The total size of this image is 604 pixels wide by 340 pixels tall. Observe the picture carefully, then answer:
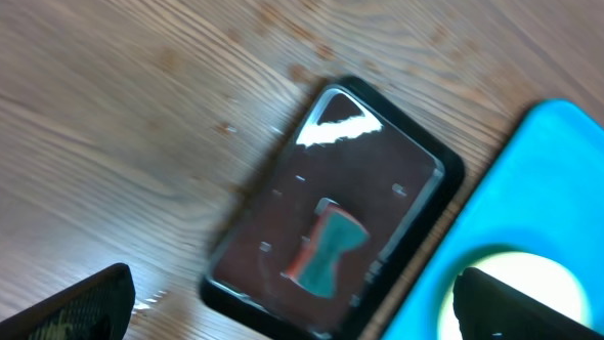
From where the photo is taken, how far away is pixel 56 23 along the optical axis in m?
0.30

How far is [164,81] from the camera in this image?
1.061ft

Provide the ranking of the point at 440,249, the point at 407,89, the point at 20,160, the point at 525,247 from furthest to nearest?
the point at 525,247 → the point at 440,249 → the point at 407,89 → the point at 20,160

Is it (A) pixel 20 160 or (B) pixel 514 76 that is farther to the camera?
(B) pixel 514 76

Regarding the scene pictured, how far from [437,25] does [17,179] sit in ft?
1.52

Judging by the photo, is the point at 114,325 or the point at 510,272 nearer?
the point at 114,325

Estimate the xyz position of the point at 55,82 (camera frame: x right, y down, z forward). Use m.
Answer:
(-0.232, -0.082, 0.304)

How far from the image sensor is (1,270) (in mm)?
316

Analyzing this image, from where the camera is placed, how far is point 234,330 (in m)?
0.37

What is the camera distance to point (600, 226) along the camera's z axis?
459mm

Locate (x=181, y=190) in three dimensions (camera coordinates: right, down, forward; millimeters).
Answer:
(-125, 22, 342)

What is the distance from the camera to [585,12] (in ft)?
1.35

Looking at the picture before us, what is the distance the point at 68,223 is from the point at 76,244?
2.2cm

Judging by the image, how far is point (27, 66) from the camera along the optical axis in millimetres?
297

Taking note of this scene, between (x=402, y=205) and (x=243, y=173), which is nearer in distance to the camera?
(x=243, y=173)

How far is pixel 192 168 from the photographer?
34.1 cm

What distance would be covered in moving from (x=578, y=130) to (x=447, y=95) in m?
0.19

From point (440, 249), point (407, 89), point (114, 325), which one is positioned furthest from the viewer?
point (440, 249)

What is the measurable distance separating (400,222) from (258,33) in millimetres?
265

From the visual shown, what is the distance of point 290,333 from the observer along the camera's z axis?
38.1 centimetres

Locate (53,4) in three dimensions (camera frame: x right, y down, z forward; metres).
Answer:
(-0.228, -0.152, 0.295)

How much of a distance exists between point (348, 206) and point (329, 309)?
0.12 meters

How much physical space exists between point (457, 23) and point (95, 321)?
1.406 feet
